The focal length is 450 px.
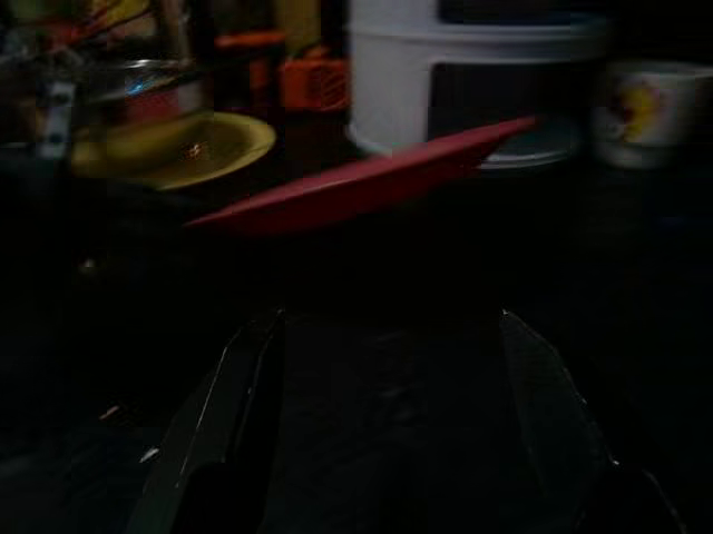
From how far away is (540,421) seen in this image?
8.9cm

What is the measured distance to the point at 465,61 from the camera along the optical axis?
360mm

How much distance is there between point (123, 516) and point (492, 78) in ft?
1.201

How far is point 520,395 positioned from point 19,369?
22.8cm

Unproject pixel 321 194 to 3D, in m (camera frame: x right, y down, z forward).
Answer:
(-0.015, -0.027, 0.190)

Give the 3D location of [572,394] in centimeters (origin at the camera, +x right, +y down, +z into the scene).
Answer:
(3.7, 2.4, 7.9)

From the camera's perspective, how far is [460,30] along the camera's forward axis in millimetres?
352

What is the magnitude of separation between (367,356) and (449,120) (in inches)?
9.55

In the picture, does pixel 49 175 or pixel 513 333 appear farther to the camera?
pixel 49 175

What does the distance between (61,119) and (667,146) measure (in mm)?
467

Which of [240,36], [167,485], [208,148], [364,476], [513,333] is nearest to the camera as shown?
[167,485]

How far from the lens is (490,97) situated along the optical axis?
37.5 cm

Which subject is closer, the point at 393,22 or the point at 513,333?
the point at 513,333

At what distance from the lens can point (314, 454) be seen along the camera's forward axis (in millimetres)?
178

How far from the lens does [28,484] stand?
16.9 centimetres

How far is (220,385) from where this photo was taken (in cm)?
7.8

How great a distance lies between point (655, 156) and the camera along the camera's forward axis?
16.53 inches

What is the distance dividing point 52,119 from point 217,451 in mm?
197

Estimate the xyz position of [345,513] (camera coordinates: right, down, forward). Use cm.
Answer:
(-0.4, 8.9, 15.8)

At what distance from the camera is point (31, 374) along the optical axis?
212 millimetres

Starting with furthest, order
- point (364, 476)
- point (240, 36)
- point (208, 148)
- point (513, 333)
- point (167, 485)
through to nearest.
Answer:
point (240, 36) → point (208, 148) → point (364, 476) → point (513, 333) → point (167, 485)

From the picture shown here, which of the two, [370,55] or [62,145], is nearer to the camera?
[62,145]

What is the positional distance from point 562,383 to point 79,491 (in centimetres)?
17.4
